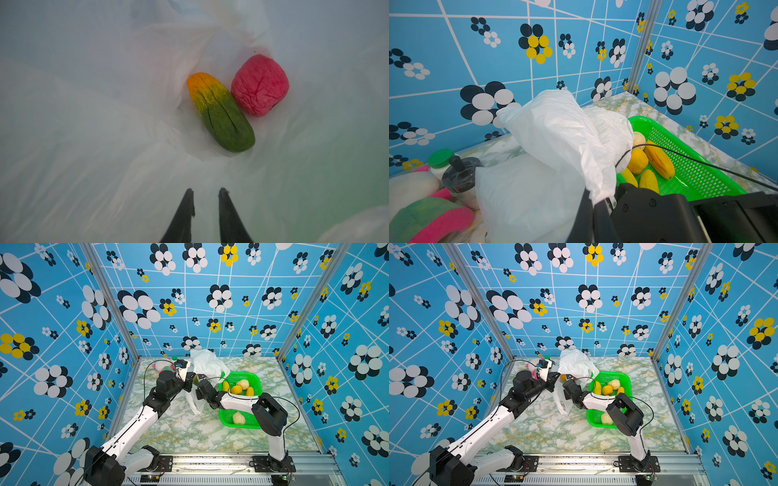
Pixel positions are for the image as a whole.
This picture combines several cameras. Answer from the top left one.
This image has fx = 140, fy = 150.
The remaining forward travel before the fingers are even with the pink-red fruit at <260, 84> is 10.1 cm.
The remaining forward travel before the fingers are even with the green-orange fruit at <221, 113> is 9.5 cm.
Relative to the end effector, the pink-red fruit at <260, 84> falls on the right.
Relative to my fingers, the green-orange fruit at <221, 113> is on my right.
